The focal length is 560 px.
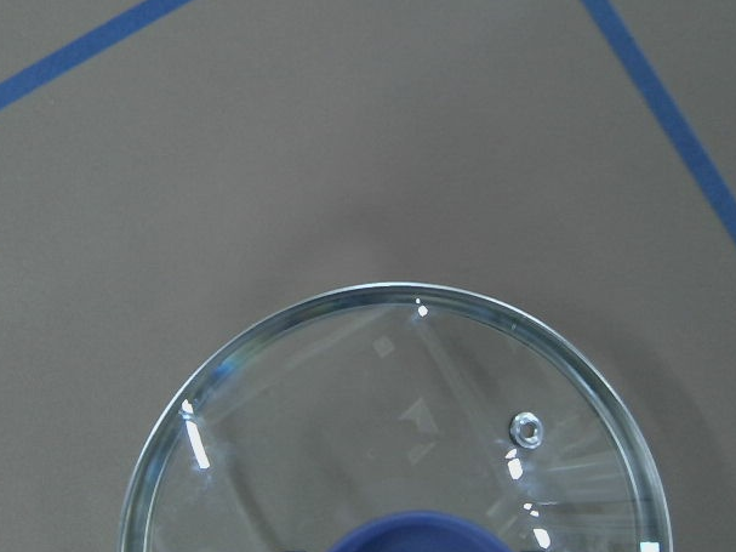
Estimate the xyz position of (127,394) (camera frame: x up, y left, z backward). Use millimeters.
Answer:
(-48, 98, -230)

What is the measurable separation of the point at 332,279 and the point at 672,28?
0.177m

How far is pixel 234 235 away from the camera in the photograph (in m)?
0.232

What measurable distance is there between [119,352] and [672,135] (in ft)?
0.803

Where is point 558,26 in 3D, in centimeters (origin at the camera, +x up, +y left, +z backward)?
(10.5, -8.0, -23.4)

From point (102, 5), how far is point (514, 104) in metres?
0.177

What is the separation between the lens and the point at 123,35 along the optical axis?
0.235 metres

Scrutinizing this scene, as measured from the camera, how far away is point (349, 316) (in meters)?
0.221

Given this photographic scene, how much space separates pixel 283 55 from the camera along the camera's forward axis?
23.4 centimetres

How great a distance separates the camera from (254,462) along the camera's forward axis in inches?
8.69

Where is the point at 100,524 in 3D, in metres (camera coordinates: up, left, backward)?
(-0.101, 0.108, -0.228)

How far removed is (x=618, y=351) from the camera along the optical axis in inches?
9.03

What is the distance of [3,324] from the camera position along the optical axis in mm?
231

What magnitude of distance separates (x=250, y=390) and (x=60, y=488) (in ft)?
0.293

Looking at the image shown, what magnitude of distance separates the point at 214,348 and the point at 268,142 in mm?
88

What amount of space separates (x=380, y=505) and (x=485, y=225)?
11.9 centimetres

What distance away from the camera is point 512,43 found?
0.234m

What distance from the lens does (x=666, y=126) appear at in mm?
232
